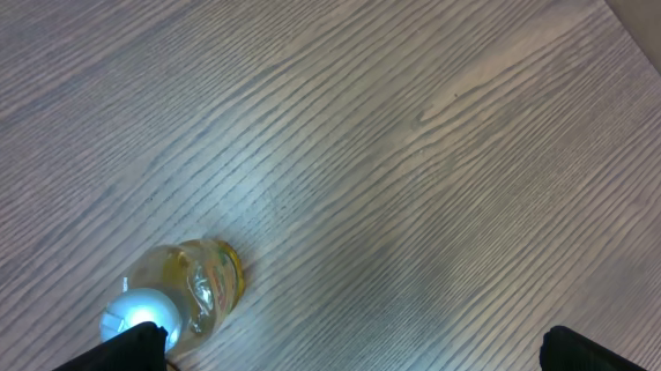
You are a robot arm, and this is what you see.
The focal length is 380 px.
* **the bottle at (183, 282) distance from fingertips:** 13.0 centimeters
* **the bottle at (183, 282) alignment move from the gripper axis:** 9.1 centimeters to the left and 4.2 centimeters down
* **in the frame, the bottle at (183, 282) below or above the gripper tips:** above
